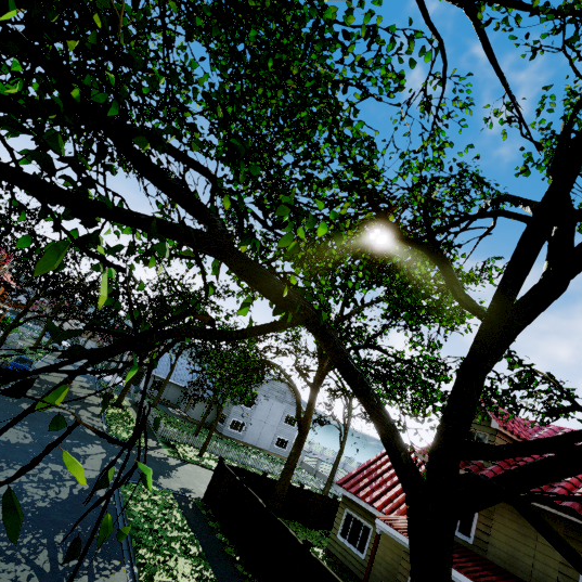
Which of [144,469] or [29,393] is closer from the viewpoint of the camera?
[144,469]

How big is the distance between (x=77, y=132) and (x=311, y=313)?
9.30ft

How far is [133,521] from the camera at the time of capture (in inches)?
513

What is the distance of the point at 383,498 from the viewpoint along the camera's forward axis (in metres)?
16.4

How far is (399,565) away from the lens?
14.5 meters

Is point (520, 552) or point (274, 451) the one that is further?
point (274, 451)

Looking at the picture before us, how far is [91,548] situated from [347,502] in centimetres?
1224

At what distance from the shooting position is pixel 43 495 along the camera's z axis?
40.0ft

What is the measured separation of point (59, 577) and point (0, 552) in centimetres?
161

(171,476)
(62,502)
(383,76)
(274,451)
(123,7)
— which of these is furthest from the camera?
(274,451)

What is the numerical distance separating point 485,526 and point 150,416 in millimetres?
28965

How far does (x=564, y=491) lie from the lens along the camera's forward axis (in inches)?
428

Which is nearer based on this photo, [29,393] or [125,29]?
[125,29]

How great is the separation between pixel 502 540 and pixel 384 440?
1101cm

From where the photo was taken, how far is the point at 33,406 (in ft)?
7.12

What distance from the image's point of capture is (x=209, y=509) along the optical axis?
17.1 m

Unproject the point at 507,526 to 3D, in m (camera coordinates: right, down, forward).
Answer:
(7.23, 7.86, 11.53)

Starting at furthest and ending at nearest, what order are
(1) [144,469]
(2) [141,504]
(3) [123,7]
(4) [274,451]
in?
(4) [274,451] → (2) [141,504] → (3) [123,7] → (1) [144,469]

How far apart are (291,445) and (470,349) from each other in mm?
44414

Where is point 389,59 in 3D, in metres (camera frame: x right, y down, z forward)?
(2.08, -4.89, 7.40)

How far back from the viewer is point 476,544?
1195 cm

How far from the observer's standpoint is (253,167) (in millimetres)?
3487

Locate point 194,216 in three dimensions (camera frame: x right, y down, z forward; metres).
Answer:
(-0.98, -0.75, 3.51)
